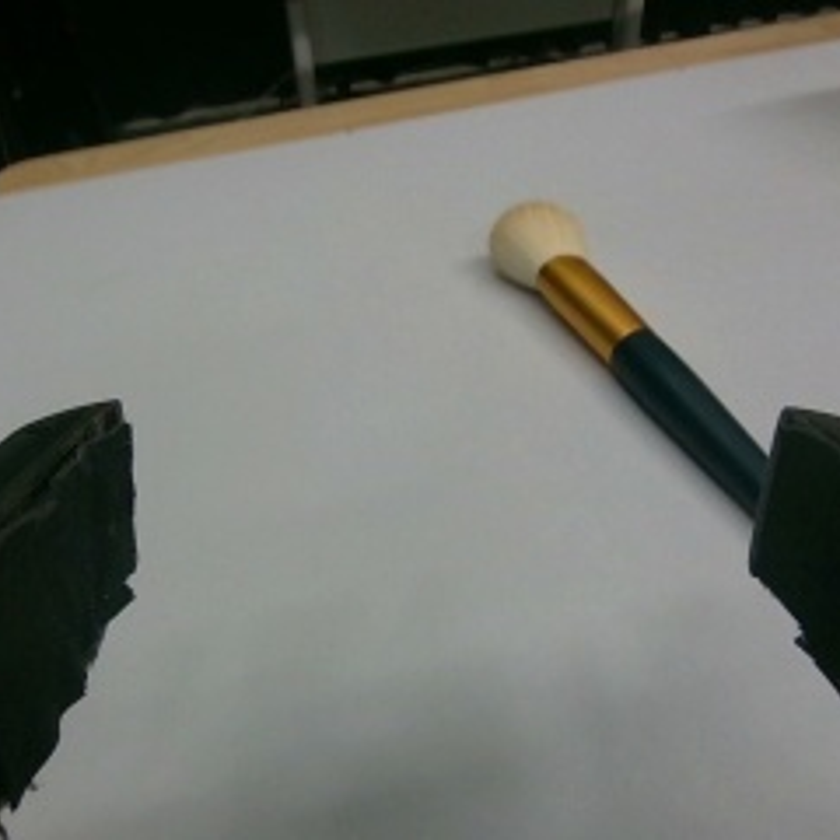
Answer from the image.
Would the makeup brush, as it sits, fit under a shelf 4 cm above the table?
Yes.
